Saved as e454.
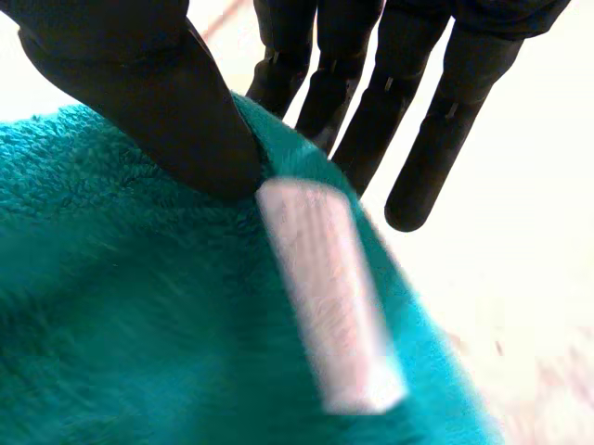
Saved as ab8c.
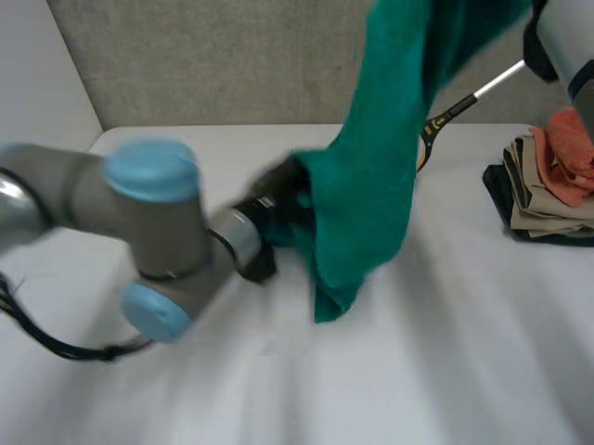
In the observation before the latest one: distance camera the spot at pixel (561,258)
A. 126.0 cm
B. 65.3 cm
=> B
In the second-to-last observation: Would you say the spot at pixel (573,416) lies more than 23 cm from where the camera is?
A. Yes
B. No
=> A
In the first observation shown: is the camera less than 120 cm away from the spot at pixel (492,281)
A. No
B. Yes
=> B
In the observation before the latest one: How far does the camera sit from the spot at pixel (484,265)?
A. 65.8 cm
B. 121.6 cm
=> A
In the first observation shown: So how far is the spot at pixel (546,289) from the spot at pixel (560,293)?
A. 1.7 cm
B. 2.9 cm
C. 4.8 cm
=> B
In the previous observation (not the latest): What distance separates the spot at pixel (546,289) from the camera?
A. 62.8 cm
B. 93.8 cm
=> A
